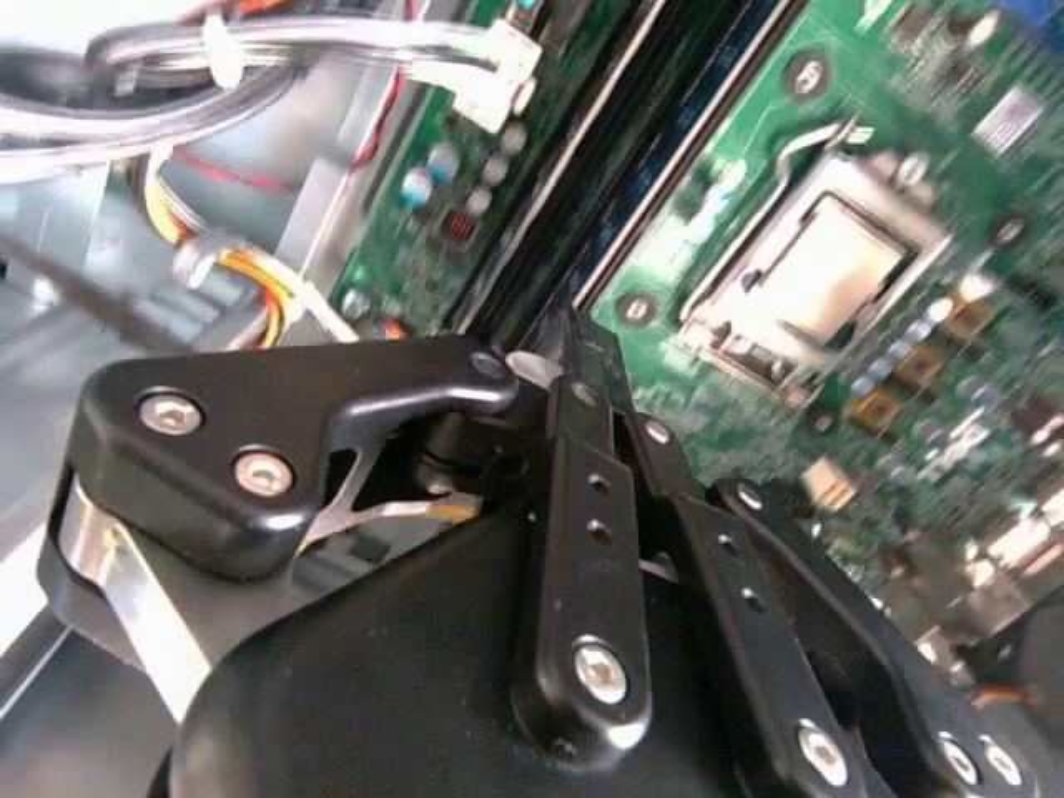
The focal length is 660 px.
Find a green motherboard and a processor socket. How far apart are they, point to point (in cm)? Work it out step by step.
Green motherboard: pixel (910, 281), depth ≈ 18.7 cm
Processor socket: pixel (848, 240), depth ≈ 18.1 cm
Gap in the image plane ≈ 2.3 cm
Depth gap = 18.7 − 18.1 = 0.6 cm
Distance = √(gap in the image plane² + depth gap²) = √(2.3² + 0.6²) = 2.4 cm
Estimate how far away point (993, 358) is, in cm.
20.3
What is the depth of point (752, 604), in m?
0.087
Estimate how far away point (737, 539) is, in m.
0.099
